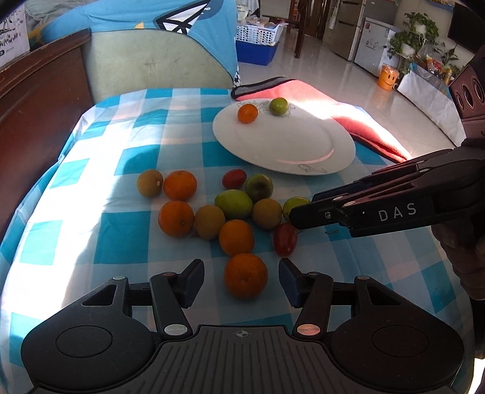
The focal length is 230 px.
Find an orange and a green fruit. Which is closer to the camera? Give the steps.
Orange: at (245, 280), depth ≈ 15.4 cm
Green fruit: at (279, 106), depth ≈ 33.0 cm
Depths: 15.4 < 33.0
Closer: orange
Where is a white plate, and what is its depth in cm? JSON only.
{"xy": [303, 151], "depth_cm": 28.6}
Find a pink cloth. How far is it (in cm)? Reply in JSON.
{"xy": [348, 121], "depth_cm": 32.8}
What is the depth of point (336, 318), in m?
0.161
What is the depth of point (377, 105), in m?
1.395
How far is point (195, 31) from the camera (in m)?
0.319
